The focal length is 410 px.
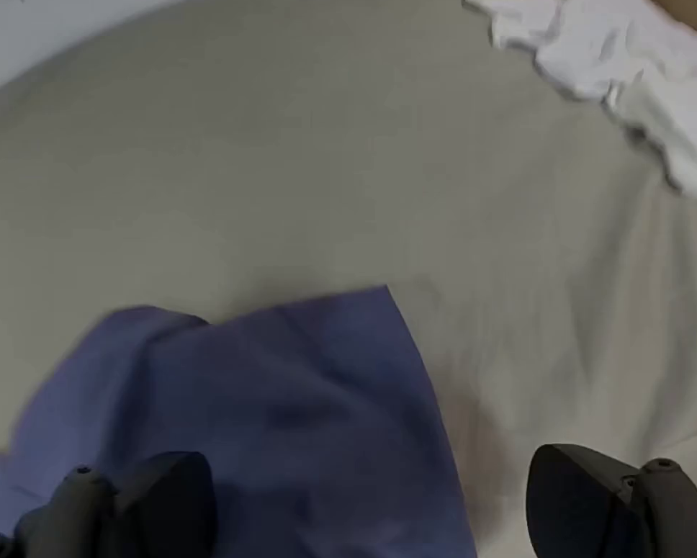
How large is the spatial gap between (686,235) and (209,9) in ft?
1.990

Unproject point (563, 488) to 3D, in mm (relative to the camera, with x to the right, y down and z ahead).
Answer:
(53, 53, 85)

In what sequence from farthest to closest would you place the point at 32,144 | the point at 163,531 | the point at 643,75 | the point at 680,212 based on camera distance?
the point at 32,144, the point at 643,75, the point at 680,212, the point at 163,531

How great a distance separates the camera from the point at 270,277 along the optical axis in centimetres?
18.9

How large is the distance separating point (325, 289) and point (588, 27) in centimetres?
27.9

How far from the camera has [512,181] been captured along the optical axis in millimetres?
198

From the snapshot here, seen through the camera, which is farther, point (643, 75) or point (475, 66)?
point (475, 66)

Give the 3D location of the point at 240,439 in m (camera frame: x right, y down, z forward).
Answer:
(-0.035, 0.052, 0.123)

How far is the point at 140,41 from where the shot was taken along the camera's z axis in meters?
0.462

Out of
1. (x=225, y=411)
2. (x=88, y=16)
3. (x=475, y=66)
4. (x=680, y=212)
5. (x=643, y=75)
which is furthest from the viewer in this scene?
(x=88, y=16)

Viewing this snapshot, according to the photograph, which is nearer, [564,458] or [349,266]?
[564,458]

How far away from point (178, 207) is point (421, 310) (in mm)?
158

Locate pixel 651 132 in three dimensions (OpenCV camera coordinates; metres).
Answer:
(0.180, -0.088, 0.189)

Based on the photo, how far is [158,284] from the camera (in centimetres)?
20.0

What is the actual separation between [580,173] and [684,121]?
0.074 m

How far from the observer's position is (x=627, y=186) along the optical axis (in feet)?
0.600

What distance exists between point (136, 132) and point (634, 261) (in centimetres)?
35.8

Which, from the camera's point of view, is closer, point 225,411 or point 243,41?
point 225,411

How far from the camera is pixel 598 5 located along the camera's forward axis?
9.38 inches

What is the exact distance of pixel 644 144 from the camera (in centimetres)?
19.8

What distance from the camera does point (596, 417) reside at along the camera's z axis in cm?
12.7

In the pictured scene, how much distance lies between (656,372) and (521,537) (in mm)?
84

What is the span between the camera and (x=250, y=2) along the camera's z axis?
46.0cm
